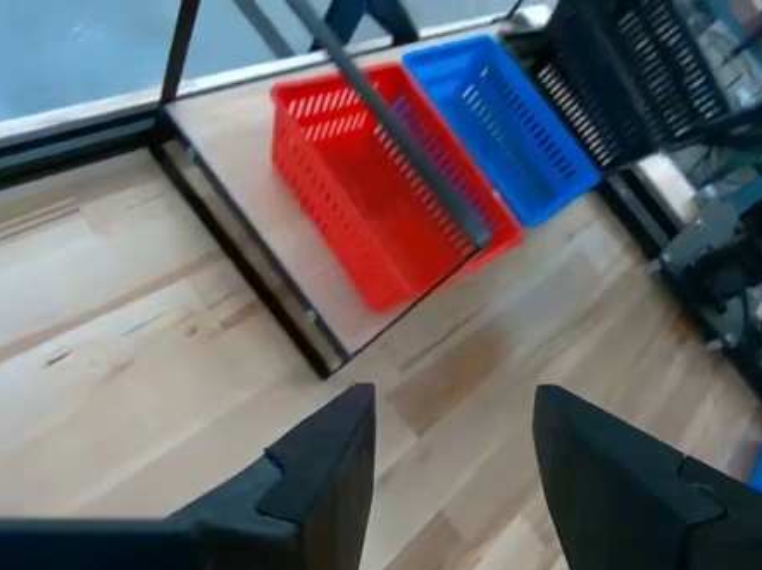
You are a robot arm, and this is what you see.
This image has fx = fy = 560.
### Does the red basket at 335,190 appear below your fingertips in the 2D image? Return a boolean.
false

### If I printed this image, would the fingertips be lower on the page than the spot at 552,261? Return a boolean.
true

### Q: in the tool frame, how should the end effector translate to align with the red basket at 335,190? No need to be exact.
2 inches to the left, 1 inch up

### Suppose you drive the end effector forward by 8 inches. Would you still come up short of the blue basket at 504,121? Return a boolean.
true

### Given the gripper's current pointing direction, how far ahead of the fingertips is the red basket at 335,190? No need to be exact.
9 inches

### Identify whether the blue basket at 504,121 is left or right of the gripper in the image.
right

